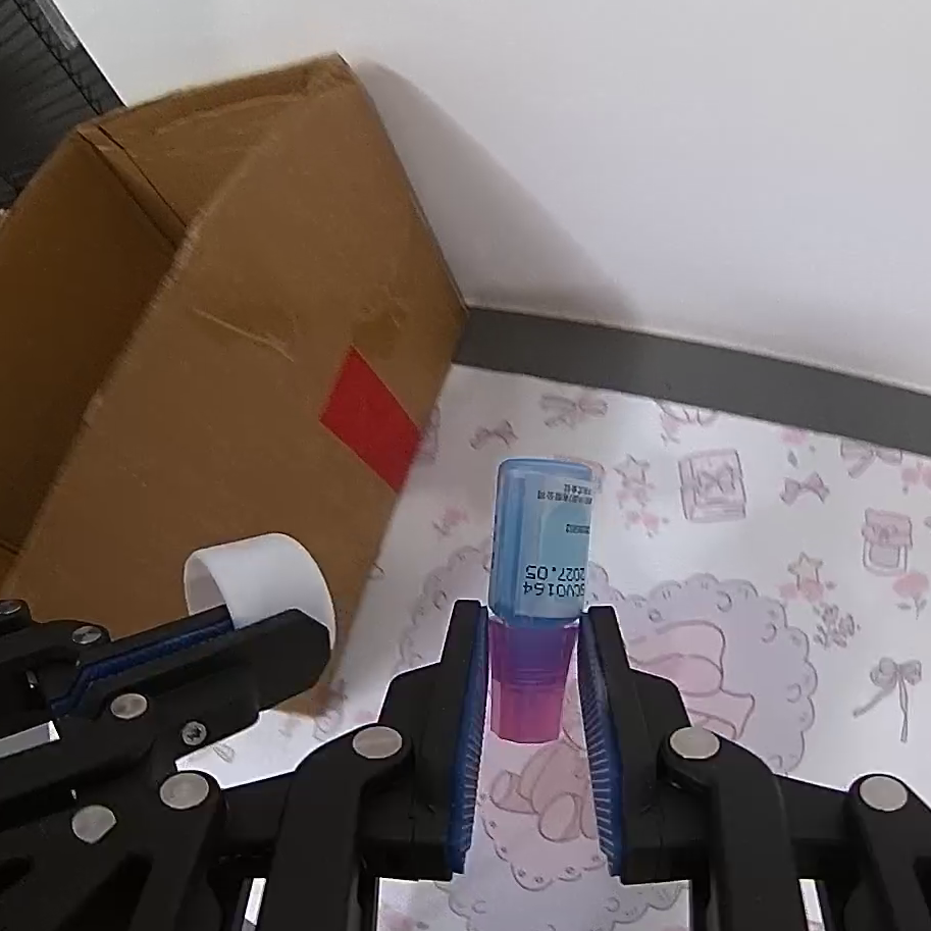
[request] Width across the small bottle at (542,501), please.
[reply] 0.018 meters
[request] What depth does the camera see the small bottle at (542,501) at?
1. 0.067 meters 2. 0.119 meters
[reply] 2.
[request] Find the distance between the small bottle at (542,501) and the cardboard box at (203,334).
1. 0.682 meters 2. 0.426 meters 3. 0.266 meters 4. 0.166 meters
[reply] 4.
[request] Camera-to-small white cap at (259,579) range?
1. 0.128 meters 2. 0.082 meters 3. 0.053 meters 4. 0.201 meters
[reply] 1.
